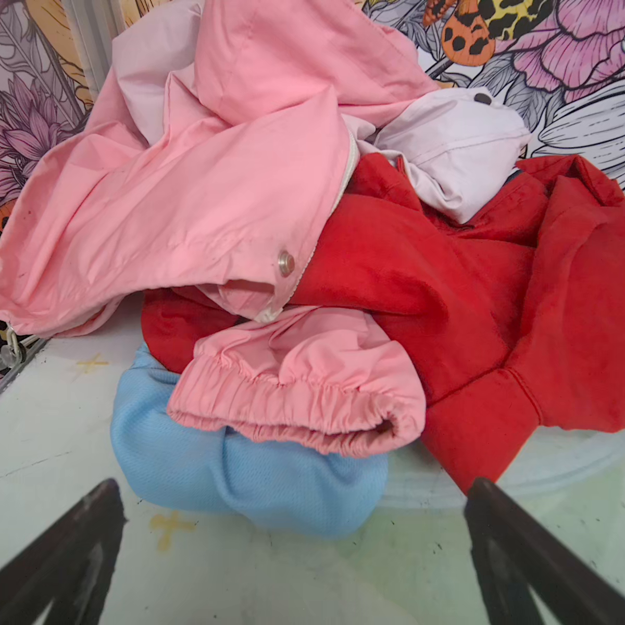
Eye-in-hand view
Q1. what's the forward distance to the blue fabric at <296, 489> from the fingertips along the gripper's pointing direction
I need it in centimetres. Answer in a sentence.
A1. The forward offset of the blue fabric at <296, 489> from the gripper's fingertips along the gripper's pointing direction is 4.1 centimetres.

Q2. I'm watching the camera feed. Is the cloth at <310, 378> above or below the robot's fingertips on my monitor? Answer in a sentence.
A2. The cloth at <310, 378> appears above the robot's fingertips in the photo.

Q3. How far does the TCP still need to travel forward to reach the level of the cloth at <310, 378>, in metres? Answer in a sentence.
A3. Only counting the approach direction, the cloth at <310, 378> is forward of the fingertip plane by 0.059 metres.

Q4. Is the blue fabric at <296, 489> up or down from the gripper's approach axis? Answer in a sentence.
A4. In the end effector's frame, pointing straight at the blue fabric at <296, 489> requires the gripper to move down.

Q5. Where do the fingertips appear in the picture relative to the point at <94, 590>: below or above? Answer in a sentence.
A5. The fingertips appear above the point at <94, 590> in the picture.

